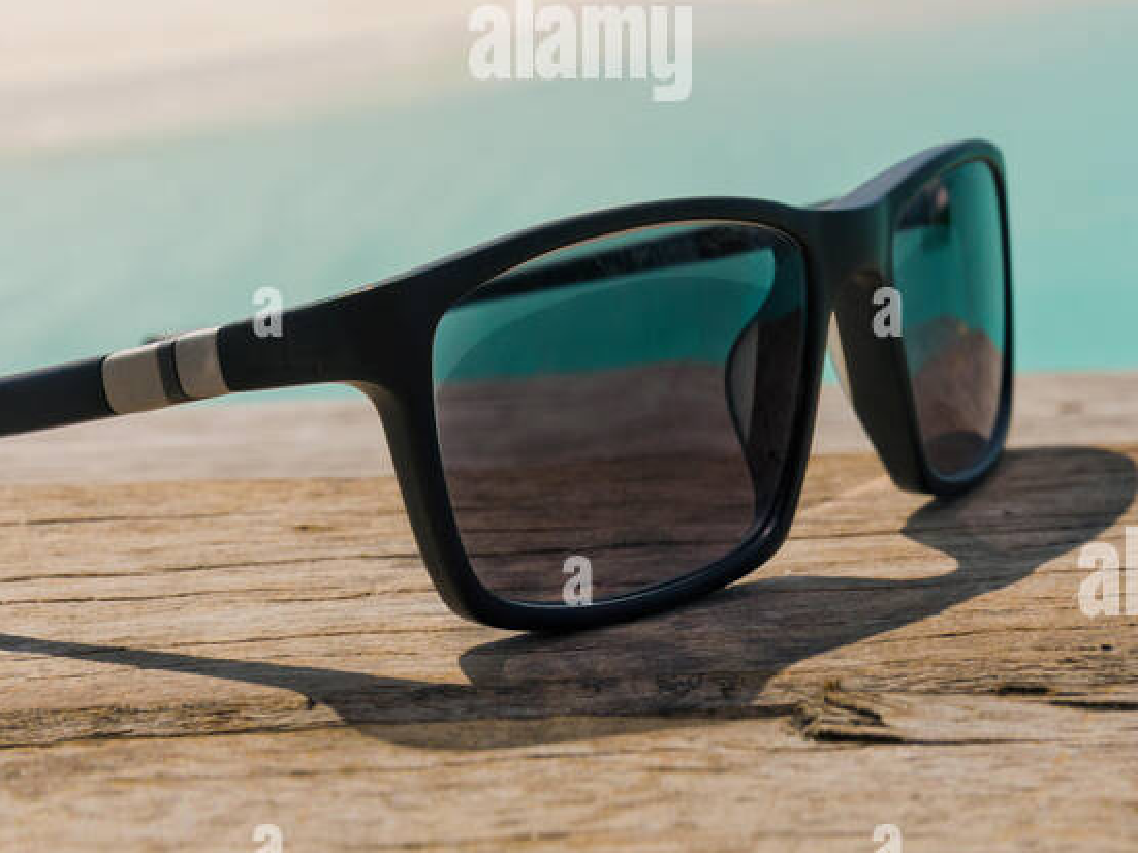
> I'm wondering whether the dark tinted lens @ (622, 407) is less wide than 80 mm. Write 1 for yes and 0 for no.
1
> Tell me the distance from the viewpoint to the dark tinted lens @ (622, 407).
It's 210 mm away.
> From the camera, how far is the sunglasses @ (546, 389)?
Estimated at 202 mm.
